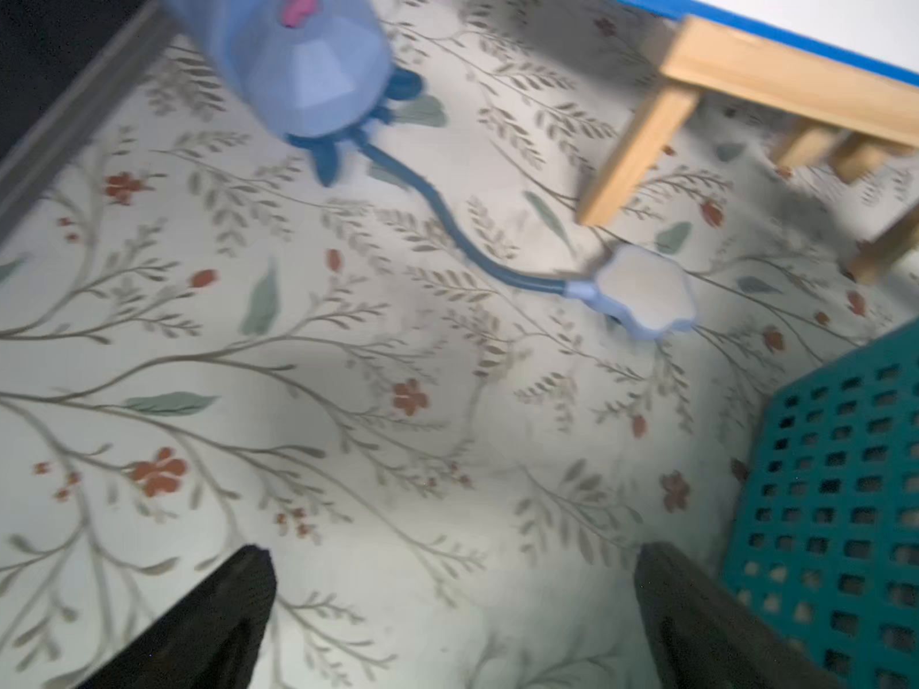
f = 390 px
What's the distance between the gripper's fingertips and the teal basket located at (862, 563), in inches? 5.0 inches
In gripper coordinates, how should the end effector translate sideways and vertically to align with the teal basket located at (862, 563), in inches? right by 4.9 inches / down by 0.8 inches
